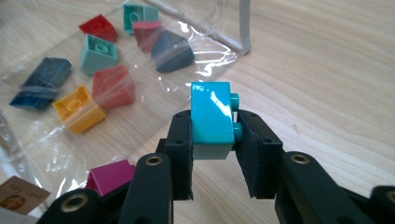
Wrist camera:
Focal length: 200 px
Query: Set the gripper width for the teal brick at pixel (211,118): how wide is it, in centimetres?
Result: 2.0 centimetres
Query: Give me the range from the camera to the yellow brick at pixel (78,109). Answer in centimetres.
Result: 18.3 centimetres
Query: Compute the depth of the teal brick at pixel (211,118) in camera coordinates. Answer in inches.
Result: 3.8 inches
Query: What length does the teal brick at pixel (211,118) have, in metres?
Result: 0.041 metres
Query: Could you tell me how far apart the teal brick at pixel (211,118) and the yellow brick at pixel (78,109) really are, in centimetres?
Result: 14.4 centimetres
